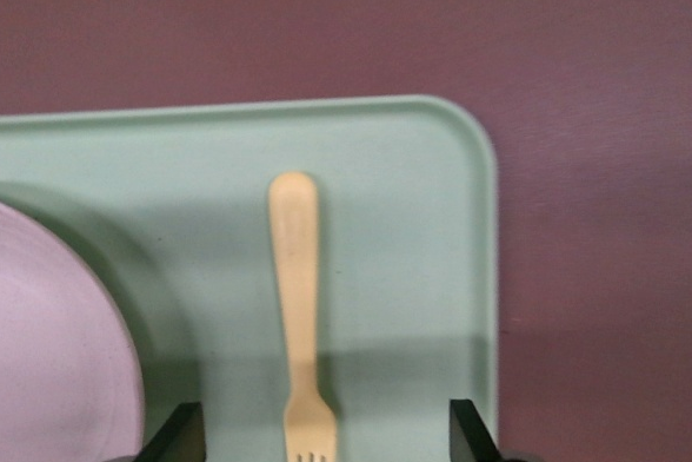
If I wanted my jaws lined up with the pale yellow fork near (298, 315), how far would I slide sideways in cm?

left by 1.6

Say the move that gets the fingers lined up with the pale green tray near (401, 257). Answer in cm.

right by 3.2, up by 4.9

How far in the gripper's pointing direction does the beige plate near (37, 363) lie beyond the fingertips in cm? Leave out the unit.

5.7

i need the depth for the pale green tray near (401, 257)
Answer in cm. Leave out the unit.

20.9

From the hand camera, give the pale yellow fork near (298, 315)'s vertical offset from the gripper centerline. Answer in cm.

up by 2.3

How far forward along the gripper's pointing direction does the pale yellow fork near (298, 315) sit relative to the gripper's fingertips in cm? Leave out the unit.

4.8

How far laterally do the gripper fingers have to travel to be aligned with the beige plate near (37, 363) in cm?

left by 14.5

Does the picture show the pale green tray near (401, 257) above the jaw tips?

yes

